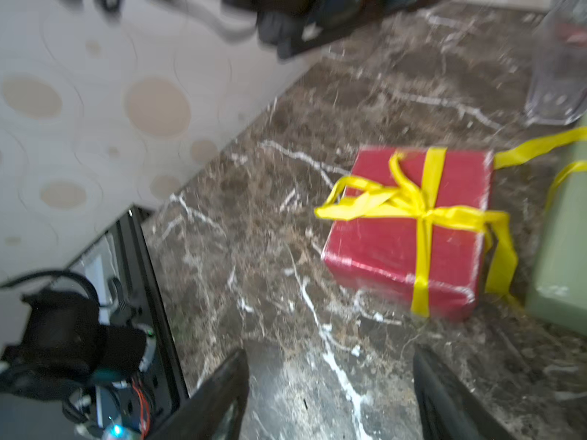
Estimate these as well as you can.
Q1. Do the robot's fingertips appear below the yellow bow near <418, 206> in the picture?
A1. Yes.

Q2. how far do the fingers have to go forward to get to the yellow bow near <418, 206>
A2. 14 centimetres ahead.

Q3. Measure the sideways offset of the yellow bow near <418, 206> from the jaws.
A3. Approximately 8 centimetres to the right.

